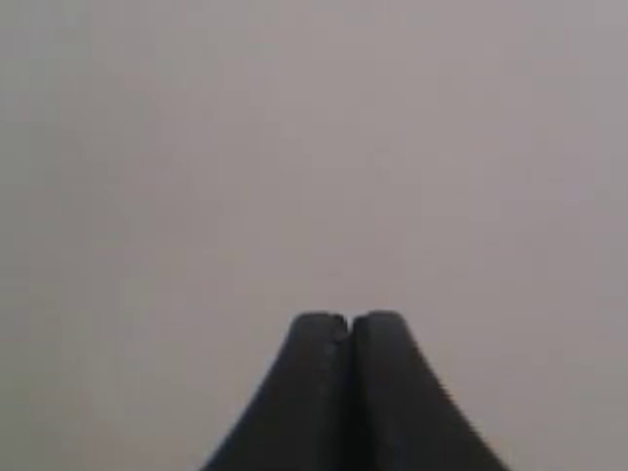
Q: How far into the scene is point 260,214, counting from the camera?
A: I'd estimate 667 mm.
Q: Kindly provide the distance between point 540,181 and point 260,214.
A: 193 mm or so.
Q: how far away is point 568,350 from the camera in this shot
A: Roughly 701 mm from the viewpoint.
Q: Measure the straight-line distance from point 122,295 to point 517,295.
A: Roughly 276 mm in a straight line.
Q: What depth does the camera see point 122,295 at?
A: Around 690 mm.
